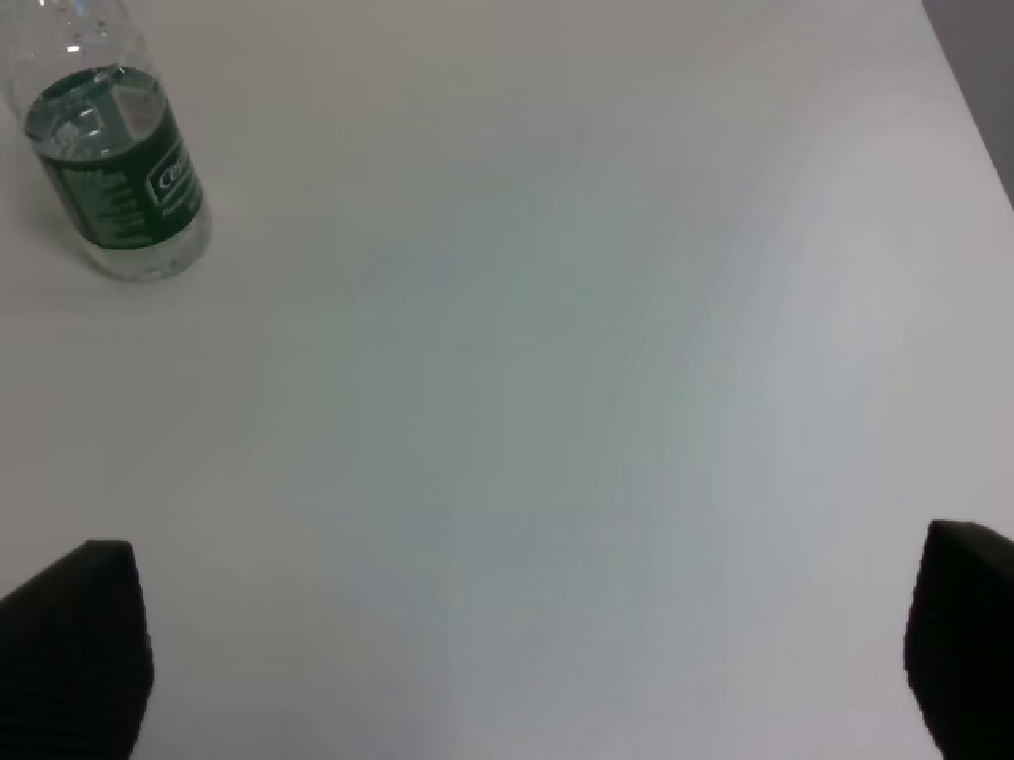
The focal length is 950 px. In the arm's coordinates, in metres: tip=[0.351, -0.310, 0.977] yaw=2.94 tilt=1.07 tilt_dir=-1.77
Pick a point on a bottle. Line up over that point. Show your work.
Bottle: pixel (83, 87)
Where the gripper would land: below the picture
Error right in the picture ≈ -0.166 m
Error up in the picture ≈ 0.271 m
Picture right, in the arm's axes = (cos(yaw), sin(yaw)) = (cos(2.94), sin(2.94)) = (-0.980, 0.200)
Picture up, in the arm's axes = (-sin(yaw), cos(yaw)) = (-0.200, -0.980)
Move = error right × picture right + error up × picture up = -0.166 × (-0.980, 0.200) + 0.271 × (-0.200, -0.980) = (0.108, -0.299) m
Goal = tip + move = (0.351, -0.310) + (0.108, -0.299) = (0.459, -0.609) m
Distance to move = √(0.108² + (-0.299)²) = 0.318 m
Lined up before the move (within 0.02 m)? 0.318 ≥ 0.02, so no
